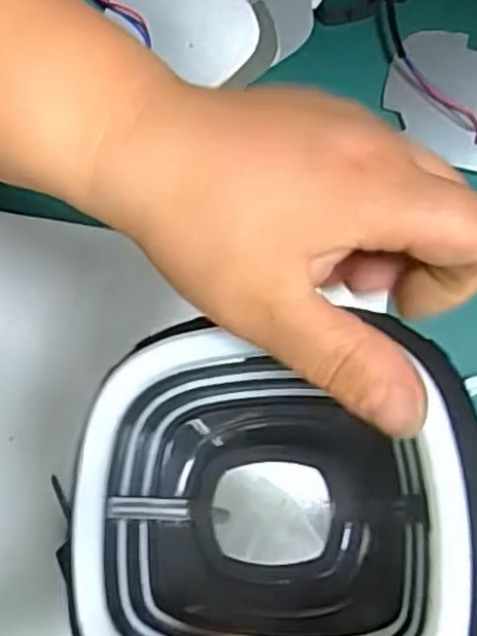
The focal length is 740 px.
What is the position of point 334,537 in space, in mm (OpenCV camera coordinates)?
(31, 71, 252)

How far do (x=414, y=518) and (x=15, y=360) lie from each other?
1.138 feet

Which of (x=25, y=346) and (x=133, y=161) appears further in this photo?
(x=25, y=346)

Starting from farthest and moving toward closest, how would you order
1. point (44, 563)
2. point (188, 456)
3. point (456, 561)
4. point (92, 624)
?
point (44, 563)
point (188, 456)
point (92, 624)
point (456, 561)

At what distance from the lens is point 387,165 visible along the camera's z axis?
0.732 ft

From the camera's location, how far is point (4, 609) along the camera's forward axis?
47.2 centimetres

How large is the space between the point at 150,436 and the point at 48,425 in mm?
252

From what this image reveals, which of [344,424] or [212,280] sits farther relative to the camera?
[344,424]

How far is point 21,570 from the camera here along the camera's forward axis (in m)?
0.481

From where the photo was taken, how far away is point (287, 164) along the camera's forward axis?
8.55 inches

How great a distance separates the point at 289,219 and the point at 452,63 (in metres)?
0.420

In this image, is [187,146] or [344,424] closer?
[187,146]

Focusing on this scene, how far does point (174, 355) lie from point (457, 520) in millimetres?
103

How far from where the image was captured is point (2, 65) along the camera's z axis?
231mm

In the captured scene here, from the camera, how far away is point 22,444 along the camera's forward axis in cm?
49.8

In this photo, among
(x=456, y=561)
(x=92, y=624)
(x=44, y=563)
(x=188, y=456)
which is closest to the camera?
(x=456, y=561)

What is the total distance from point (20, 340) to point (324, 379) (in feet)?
1.113

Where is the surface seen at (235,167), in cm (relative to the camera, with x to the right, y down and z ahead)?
(-0.1, -4.5, 21.7)

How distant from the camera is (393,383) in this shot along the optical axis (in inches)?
8.50

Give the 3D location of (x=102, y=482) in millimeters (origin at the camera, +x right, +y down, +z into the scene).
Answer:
(-47, 56, 260)

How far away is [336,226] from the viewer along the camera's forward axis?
219 mm

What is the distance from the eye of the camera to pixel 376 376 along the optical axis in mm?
217

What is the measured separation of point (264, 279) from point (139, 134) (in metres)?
0.058
